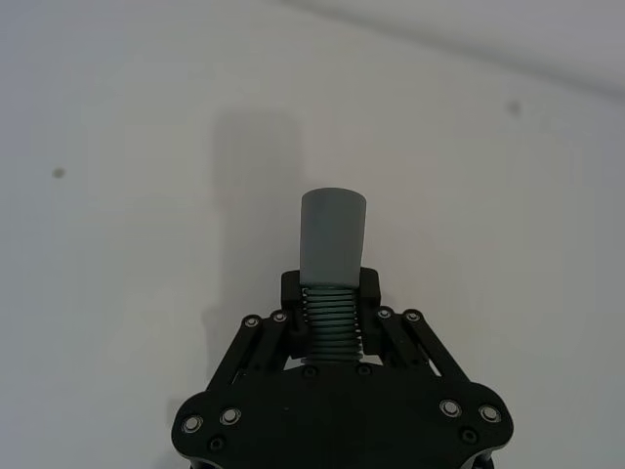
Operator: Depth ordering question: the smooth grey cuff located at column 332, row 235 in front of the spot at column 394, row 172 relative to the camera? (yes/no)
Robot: Yes
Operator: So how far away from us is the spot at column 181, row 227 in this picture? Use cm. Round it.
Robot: 19
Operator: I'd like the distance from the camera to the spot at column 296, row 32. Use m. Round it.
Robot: 0.23
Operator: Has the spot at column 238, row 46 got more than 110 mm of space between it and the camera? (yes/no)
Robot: Yes
